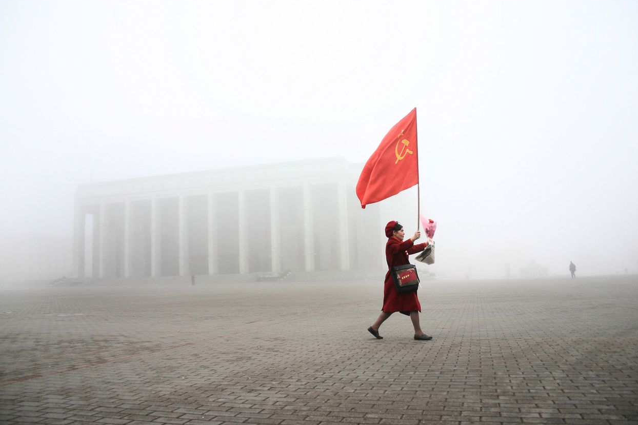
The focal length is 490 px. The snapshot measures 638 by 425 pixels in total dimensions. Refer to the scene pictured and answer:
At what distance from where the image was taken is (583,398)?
3.79m

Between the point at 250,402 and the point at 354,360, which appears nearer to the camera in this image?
the point at 250,402

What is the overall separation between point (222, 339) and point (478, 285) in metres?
24.6

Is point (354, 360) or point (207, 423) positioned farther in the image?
point (354, 360)

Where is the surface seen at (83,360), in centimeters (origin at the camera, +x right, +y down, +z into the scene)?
(-302, 191, 628)

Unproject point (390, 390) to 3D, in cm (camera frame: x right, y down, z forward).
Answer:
(62, 154, 422)

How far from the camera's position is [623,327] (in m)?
7.75

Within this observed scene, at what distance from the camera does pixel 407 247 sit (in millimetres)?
6967

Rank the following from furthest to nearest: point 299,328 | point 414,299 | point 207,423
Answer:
point 299,328 > point 414,299 > point 207,423

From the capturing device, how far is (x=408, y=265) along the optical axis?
23.2 ft

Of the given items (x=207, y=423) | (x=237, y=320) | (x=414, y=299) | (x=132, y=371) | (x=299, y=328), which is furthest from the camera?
(x=237, y=320)

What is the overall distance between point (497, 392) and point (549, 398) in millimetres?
399

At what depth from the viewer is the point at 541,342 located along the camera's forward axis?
6.62 m

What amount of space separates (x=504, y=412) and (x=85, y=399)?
11.4 feet

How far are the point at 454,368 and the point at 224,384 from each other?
2.34 meters

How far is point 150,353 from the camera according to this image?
6.71 metres

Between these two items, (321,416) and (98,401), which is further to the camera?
(98,401)

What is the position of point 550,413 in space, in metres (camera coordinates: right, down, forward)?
(1.64, 1.43, 3.46)

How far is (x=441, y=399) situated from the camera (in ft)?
12.7

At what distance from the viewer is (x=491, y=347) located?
6.33 metres

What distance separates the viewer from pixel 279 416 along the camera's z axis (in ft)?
11.8

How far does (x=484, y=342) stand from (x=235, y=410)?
4.23 m

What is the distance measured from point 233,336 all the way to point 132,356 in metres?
2.11
